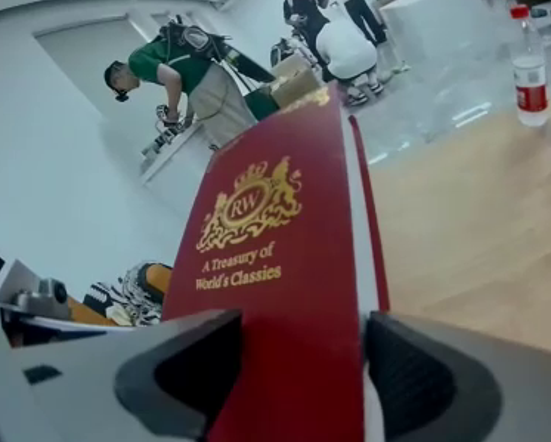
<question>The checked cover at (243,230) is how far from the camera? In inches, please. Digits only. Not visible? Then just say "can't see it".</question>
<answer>can't see it</answer>
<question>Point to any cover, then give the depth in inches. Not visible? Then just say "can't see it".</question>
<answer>(275,320), 4.4 in</answer>
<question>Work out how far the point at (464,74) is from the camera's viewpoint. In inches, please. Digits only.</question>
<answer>41.8</answer>
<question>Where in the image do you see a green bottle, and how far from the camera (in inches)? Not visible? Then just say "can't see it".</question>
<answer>can't see it</answer>
